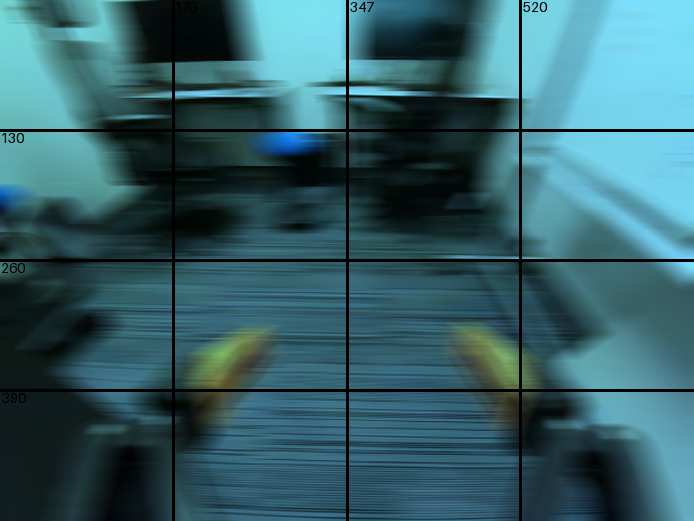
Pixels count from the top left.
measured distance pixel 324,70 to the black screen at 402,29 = 0.7 metres.
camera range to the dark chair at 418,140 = 1.5 metres.
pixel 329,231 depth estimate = 1.8 metres.
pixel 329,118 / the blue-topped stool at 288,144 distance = 1.0 metres.
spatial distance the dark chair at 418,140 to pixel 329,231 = 0.8 metres.
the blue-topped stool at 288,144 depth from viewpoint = 1.5 metres.
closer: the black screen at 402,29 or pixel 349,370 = Pixel 349,370.
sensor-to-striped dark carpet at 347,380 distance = 1.0 metres.
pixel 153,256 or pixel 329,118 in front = Pixel 153,256.
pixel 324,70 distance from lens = 2.0 metres.
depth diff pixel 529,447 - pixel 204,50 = -1.7 metres.
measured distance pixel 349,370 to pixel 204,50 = 2.3 metres.
